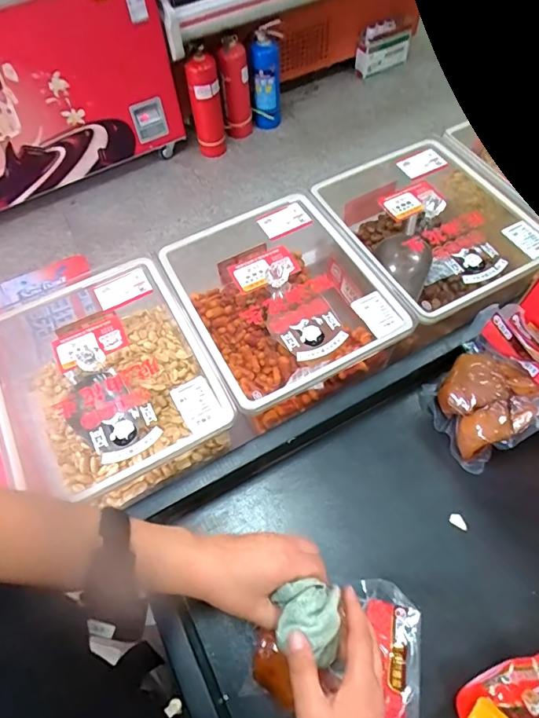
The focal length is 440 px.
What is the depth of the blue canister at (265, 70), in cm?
160.8
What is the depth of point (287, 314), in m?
0.582
